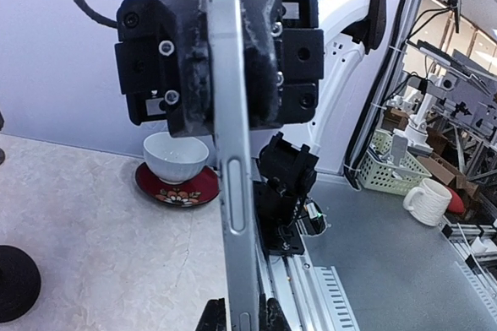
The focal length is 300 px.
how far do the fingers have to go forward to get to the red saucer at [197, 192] Approximately 15.7in.
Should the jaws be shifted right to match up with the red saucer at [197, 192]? Nope
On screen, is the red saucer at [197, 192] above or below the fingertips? Above.
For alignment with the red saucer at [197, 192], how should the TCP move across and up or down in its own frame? Left 2.9in, down 7.7in.
